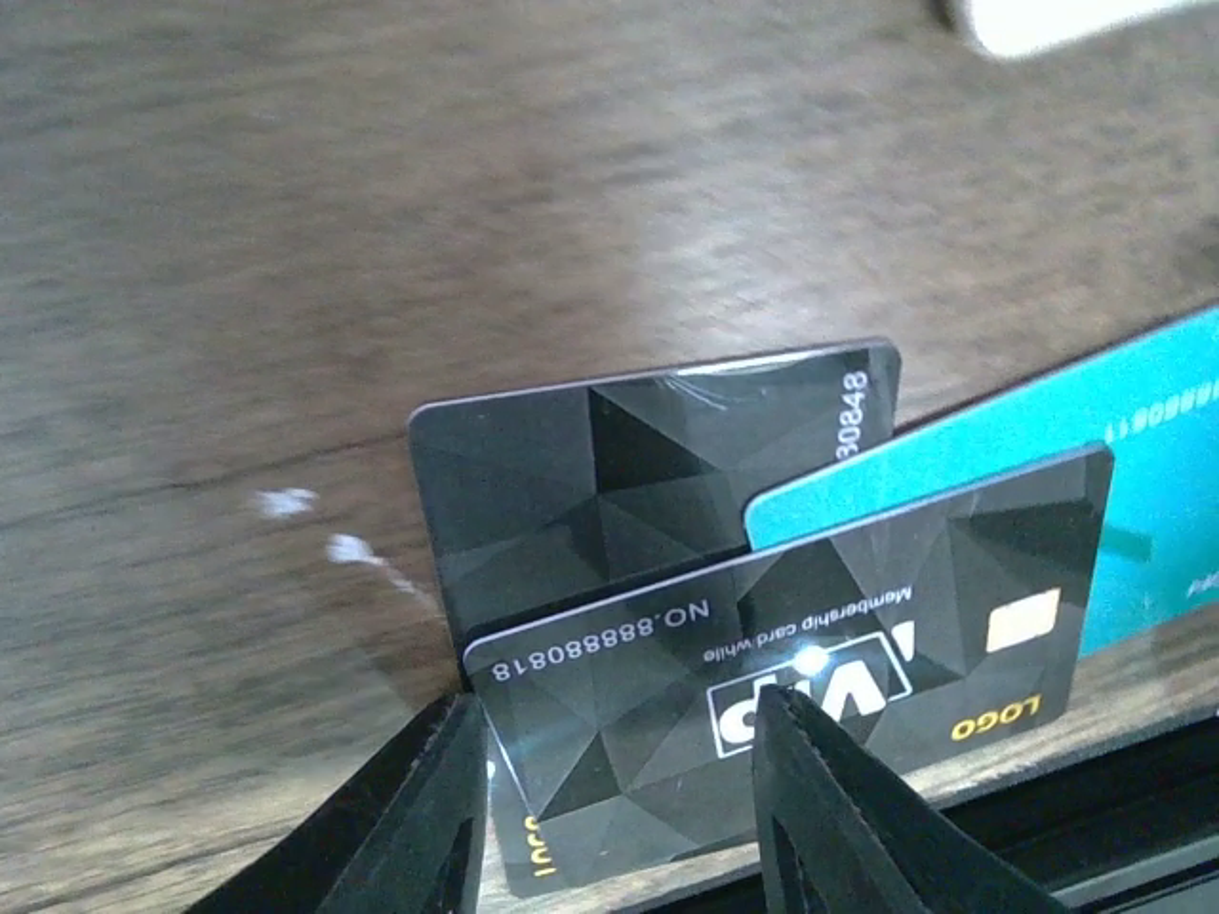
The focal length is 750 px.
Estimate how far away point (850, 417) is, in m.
0.085
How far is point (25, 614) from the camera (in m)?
0.075
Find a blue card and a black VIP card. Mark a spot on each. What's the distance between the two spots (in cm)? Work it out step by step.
Blue card: pixel (1145, 395), depth ≈ 9.3 cm
Black VIP card: pixel (928, 619), depth ≈ 10.3 cm
Gap in the image plane ≈ 3.8 cm
Depth gap = 10.3 − 9.3 = 1.0 cm
Straight-line distance = √(gap in the image plane² + depth gap²) = √(3.8² + 1.0²) = 3.9 cm
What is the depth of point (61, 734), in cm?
8.3
